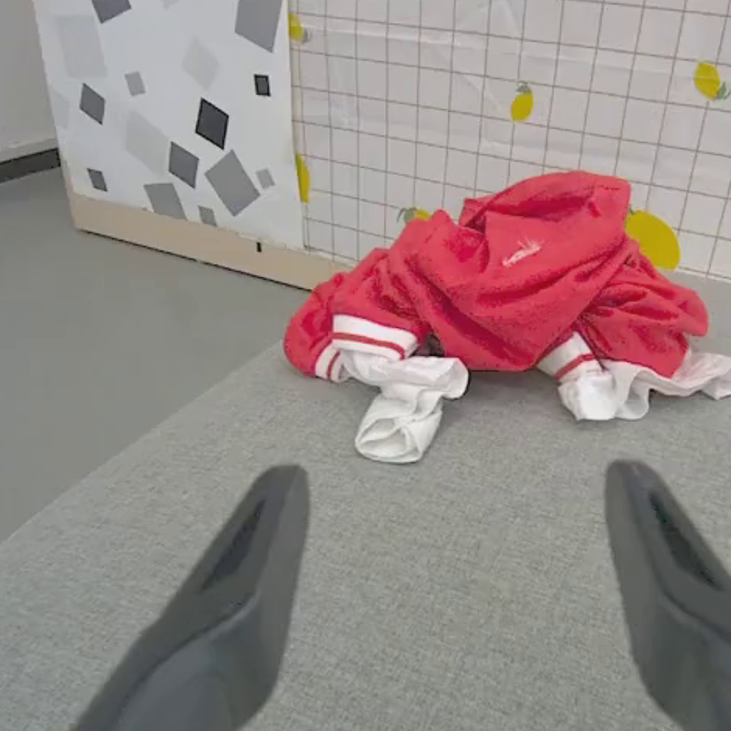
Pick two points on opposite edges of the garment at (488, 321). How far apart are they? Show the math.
Real size: about 18.8 cm
Opposite edges: (299, 369), (664, 278)
Size in the image = sqrt((664 - 299)^2 + (369 - 278)^2) = 376 px
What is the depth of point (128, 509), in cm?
32.1
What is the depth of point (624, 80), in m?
0.939
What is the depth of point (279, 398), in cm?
38.7
